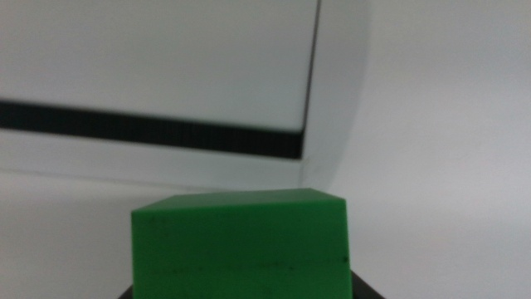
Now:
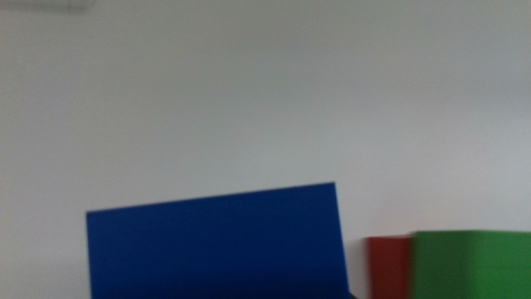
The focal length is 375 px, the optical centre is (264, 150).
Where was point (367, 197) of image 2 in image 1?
out of view
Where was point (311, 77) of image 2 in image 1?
out of view
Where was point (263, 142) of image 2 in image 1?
out of view
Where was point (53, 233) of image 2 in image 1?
out of view
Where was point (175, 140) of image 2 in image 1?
out of view
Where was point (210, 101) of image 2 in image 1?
out of view
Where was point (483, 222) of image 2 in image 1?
out of view
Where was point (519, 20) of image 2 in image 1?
out of view
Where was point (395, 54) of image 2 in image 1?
out of view
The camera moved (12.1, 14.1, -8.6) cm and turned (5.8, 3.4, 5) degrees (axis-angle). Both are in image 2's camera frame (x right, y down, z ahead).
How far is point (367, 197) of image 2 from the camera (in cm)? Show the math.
Match in image 1: out of view, so can't triangulate
Depth by eye: about 23.4 cm
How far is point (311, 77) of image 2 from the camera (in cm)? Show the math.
Match in image 1: out of view, so can't triangulate
Depth by eye: about 24.0 cm
